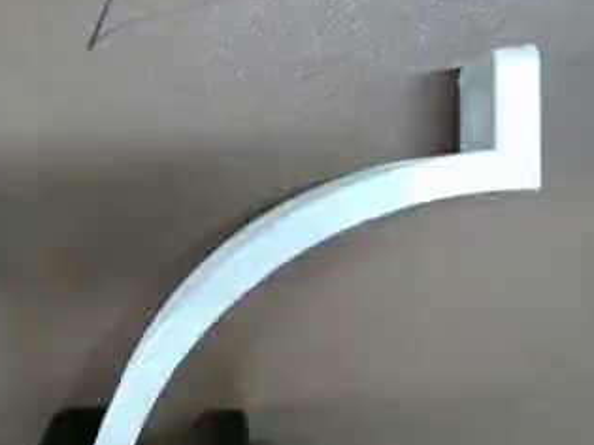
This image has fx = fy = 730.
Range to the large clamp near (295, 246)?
About 13.7 centimeters from the camera.
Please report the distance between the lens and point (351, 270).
Somewhere near 15.5 centimeters.
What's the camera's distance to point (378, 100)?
Approximately 15.1 centimeters.
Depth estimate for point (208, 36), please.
It's 14.5 centimeters away.
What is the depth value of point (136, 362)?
13.4 centimeters from the camera.
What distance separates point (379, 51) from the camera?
Depth: 15.0 centimeters.
